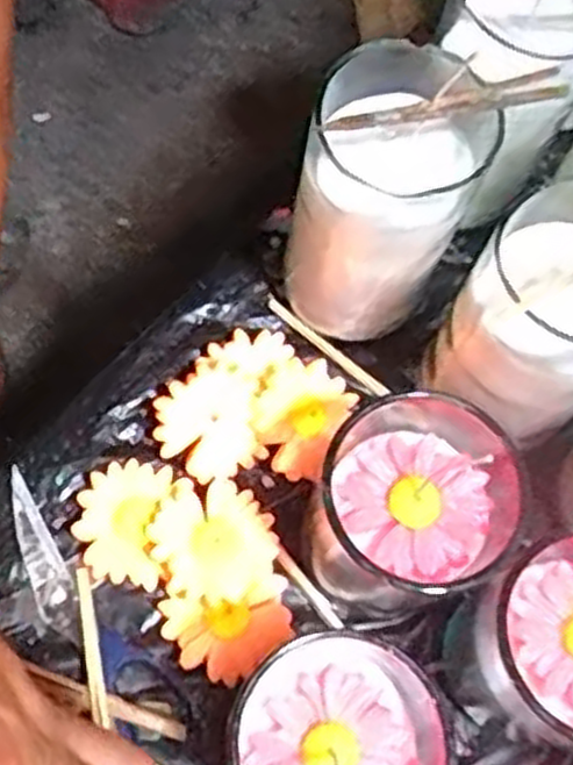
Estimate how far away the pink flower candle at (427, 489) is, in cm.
35.5
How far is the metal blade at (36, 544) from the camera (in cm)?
39.5
